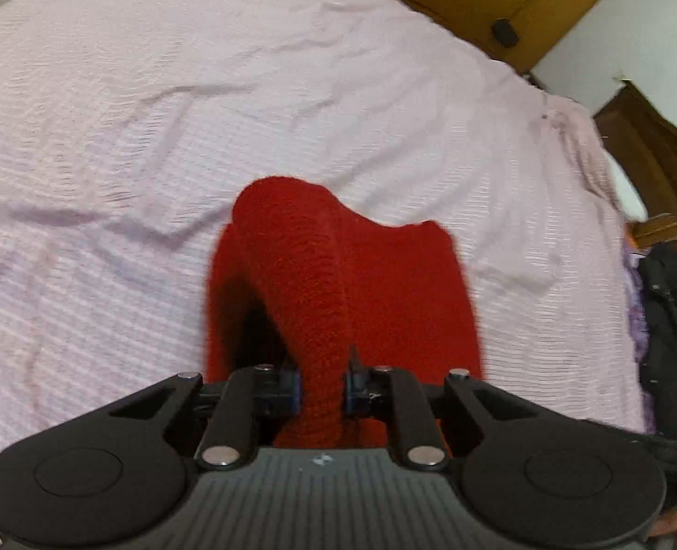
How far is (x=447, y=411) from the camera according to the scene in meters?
0.09

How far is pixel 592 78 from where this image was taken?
1.48 metres

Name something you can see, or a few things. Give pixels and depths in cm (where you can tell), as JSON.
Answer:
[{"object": "wooden headboard", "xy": [487, 11], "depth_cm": 167.3}, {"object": "pink checked bed sheet", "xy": [138, 141], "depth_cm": 28.2}, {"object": "small red knitted garment", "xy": [325, 276]}]

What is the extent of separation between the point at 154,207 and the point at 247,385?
0.769 ft

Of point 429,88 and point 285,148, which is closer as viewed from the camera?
point 285,148

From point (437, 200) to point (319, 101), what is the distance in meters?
0.21

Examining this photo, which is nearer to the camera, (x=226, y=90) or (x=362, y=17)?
(x=226, y=90)

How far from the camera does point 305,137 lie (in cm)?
39.0

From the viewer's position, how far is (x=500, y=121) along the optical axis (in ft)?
2.37

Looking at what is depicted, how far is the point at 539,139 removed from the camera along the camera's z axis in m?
0.83

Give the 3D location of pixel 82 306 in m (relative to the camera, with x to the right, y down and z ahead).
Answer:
(-0.194, 0.024, 0.211)

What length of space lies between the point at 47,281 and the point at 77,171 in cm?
10.6

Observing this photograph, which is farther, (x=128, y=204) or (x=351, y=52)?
(x=351, y=52)

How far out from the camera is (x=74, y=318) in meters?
0.20

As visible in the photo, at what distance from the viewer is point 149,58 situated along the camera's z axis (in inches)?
13.22

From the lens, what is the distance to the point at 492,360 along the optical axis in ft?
1.22

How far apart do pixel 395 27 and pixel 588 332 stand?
0.87 metres

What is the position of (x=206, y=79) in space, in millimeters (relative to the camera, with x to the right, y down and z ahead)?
(-163, -244, 360)
